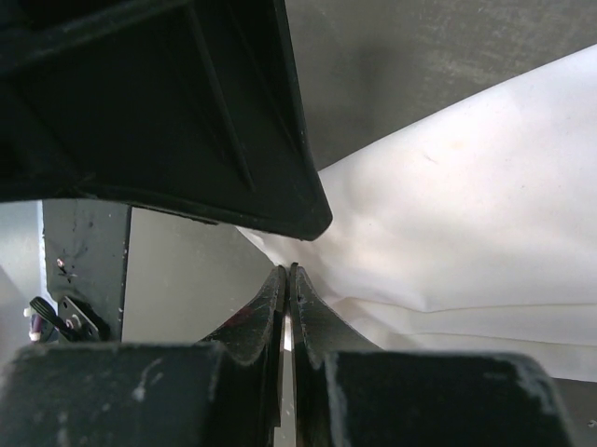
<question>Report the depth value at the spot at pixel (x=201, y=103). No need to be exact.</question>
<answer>9 cm.</answer>
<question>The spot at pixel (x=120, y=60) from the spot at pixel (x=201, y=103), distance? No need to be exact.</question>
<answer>2 cm.</answer>
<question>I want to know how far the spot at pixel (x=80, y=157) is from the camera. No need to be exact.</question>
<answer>7 cm.</answer>
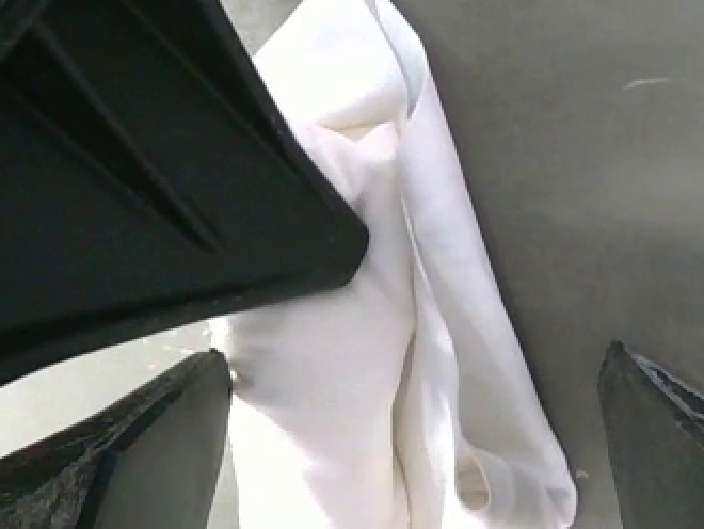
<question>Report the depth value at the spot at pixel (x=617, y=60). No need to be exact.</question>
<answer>13 cm.</answer>
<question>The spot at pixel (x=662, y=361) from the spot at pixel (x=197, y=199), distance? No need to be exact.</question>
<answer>8 cm.</answer>
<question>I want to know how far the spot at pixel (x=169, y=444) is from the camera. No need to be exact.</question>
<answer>12 cm.</answer>
